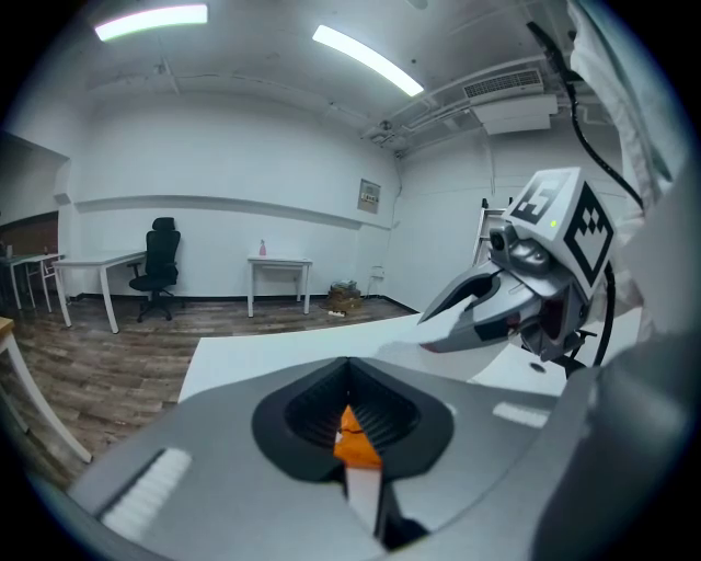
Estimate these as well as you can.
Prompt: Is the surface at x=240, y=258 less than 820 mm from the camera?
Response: No.

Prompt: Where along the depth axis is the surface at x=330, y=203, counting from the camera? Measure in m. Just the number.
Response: 2.278

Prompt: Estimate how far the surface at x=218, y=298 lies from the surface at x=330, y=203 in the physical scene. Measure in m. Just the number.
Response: 2.067

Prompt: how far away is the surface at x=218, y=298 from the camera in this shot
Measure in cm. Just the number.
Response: 191.6

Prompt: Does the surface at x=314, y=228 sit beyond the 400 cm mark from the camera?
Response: No.

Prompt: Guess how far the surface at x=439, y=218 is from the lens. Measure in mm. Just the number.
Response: 2123

